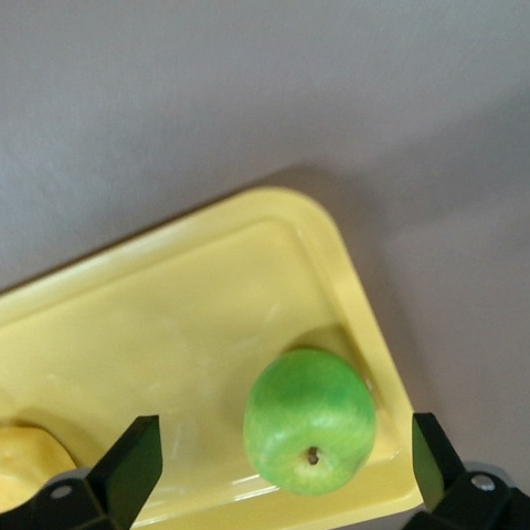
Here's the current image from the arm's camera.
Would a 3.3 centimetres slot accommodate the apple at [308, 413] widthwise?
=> No.
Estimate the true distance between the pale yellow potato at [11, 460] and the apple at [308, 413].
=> My estimate is 23.1 centimetres.
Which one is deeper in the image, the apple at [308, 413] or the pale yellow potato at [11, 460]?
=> The pale yellow potato is farther.
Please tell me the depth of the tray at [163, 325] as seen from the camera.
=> 28.2 centimetres from the camera.
